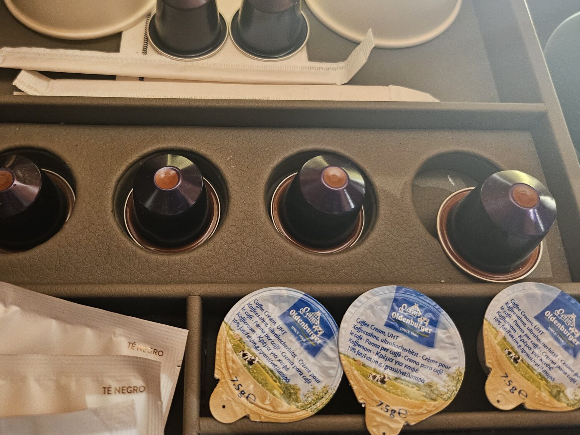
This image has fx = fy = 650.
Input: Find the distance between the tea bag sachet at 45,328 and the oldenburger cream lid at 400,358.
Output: roughly 0.111 m
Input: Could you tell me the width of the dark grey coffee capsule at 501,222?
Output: roughly 0.036 m
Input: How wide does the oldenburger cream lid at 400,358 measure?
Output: roughly 0.043 m
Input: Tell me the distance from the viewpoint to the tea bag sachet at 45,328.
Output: roughly 0.202 m
